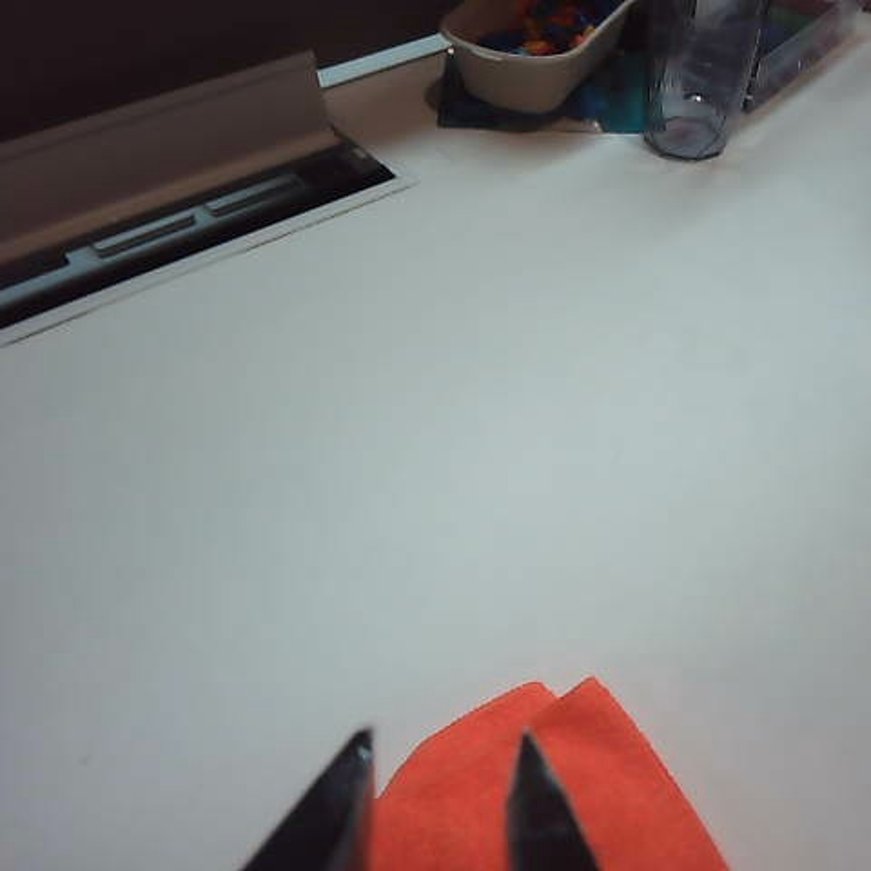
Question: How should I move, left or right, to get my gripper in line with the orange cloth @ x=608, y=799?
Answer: Right.

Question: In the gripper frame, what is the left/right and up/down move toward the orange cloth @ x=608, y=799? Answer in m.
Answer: 0.038 metres to the right, 0.171 metres down.

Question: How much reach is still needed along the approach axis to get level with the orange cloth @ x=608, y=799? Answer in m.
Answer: Around 0.127 metres.

